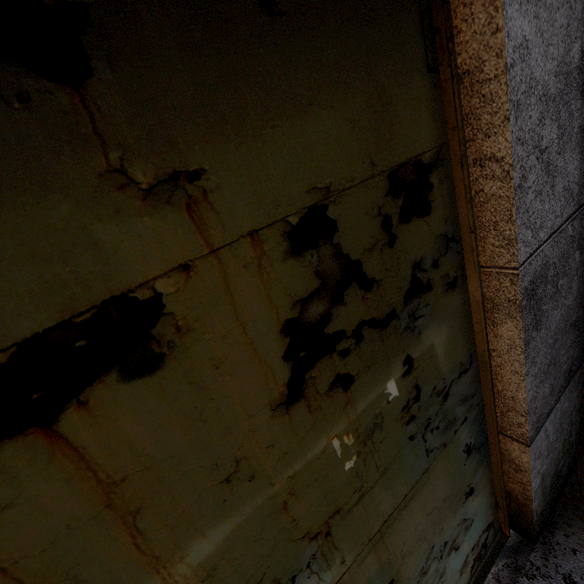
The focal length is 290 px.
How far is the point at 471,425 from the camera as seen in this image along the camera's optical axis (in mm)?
1918

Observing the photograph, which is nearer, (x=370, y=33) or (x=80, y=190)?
(x=80, y=190)

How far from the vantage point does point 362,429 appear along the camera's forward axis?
4.33 feet

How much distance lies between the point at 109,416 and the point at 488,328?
1.94m

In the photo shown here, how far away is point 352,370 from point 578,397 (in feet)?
8.33

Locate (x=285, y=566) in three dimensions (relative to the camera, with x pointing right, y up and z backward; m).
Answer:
(-0.03, -1.11, -1.18)

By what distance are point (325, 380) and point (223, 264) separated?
621mm

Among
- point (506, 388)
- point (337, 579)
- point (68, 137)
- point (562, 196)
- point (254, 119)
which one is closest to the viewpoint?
point (68, 137)

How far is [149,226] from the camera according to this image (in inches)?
29.4

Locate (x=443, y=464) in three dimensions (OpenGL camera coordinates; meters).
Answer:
(0.93, -1.06, -1.79)

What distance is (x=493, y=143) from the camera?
1.30 m

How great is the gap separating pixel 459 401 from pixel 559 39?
1.90m

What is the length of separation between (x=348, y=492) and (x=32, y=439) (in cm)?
122

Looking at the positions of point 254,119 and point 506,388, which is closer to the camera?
point 254,119

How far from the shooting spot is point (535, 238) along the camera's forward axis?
1520 millimetres

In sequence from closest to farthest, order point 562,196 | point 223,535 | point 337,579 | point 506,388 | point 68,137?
point 68,137, point 223,535, point 337,579, point 562,196, point 506,388

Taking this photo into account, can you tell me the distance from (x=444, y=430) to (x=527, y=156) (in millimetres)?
1508

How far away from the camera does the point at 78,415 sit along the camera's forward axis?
72 centimetres

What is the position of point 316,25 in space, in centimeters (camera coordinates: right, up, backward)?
(8, 84, -92)

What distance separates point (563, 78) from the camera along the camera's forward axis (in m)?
1.43

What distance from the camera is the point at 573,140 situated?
161 centimetres

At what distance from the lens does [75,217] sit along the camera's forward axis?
0.66m

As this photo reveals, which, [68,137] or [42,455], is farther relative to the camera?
[42,455]
